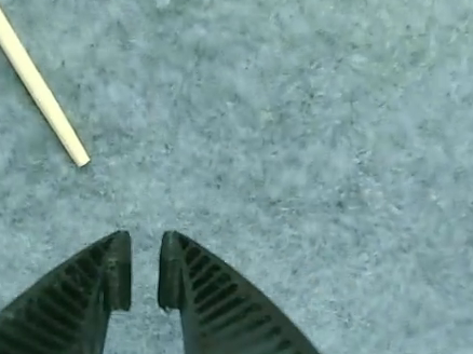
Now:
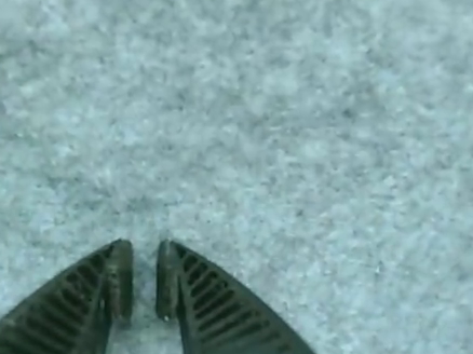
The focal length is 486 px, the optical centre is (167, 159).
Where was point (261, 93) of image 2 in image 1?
[277, 182]
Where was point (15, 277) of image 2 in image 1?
hidden
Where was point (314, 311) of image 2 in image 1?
hidden
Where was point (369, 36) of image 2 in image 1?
[361, 150]
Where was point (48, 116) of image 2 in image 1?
[123, 182]
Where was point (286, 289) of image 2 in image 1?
hidden
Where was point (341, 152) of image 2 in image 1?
[330, 231]
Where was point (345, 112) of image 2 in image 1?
[336, 203]
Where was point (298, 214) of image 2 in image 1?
[292, 272]
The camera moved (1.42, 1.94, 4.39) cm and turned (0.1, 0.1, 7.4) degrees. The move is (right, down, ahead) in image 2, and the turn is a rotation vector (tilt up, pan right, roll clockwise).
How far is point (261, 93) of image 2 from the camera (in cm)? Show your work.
In image 1: (277, 182)
Lens distortion: small
With the camera's turn undone = (277, 182) rotated by (-0.1, -0.1, -7.4) degrees = (278, 169)
Disparity in y = 169 - 93 = 76 px
Pixels from centre = 169 - 159 = 10 px
Depth = (focal length · move down - pixels from centre · move ahead) / disparity = (486 · 1.94 - 10 · 4.39) / 76 = (942.84 - 43.9) / 76 = 898.94 / 76 = 11.8 cm
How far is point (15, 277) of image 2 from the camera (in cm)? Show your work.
In image 1: hidden, so can't triangulate
Estimated depth ≈ 11.7 cm
